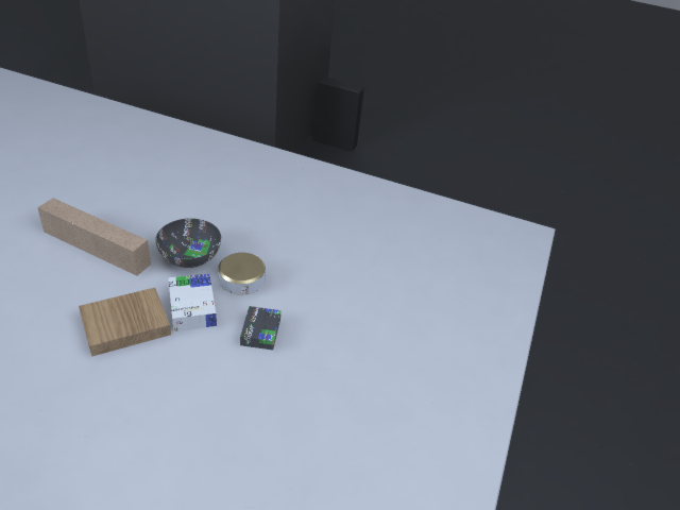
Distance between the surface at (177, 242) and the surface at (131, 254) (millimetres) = 114
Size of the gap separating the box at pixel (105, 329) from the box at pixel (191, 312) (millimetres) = 6
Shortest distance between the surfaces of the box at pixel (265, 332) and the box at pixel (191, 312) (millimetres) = 48
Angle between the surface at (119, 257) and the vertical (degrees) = 0
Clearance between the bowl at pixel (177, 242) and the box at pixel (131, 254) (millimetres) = 14
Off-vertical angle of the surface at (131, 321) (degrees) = 90
